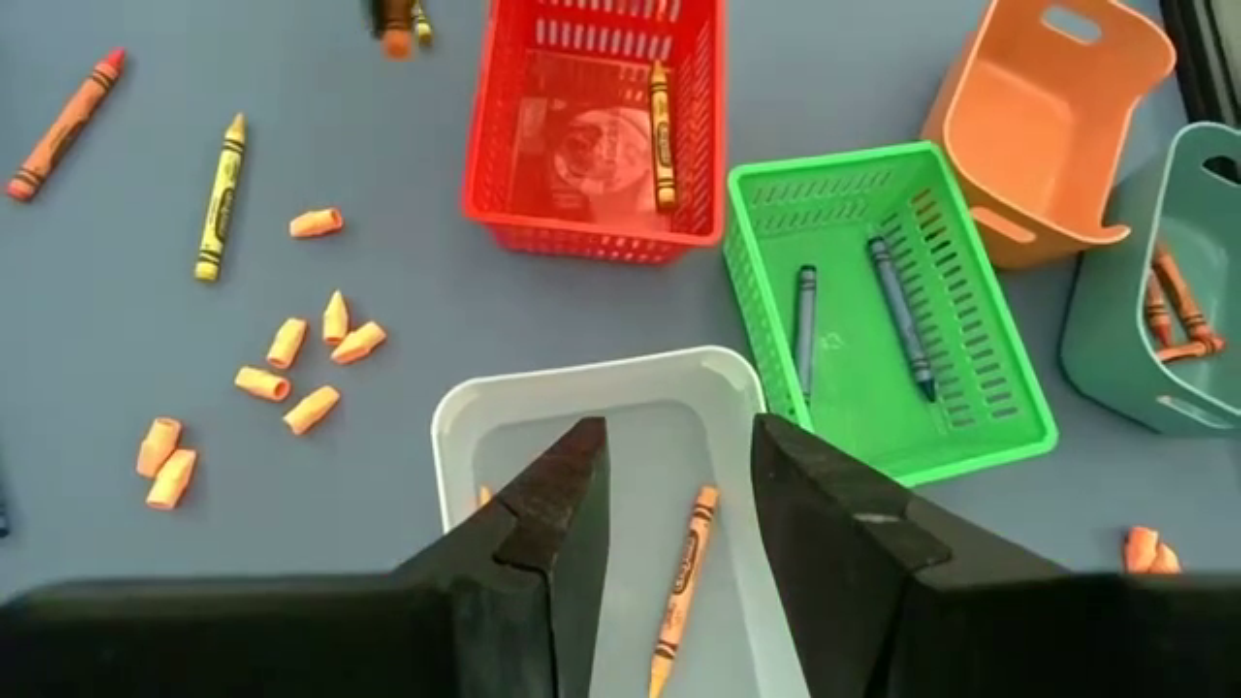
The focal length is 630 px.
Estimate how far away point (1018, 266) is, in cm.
34.3
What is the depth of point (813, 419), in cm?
31.2
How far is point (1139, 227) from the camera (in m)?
0.308
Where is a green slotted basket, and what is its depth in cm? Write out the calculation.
Position in the image: (989, 417)
Opposite edges: (836, 155), (929, 481)
Size in pixels = √((929 − 836)² + (481 − 155)²) = 339 px
Real size ≈ 15.0 cm
Distance from the camera = focal length × real size / size in pixels = 630 × 15.0 / 339 = 27.9 cm
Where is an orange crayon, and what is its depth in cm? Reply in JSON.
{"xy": [687, 569], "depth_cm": 28.0}
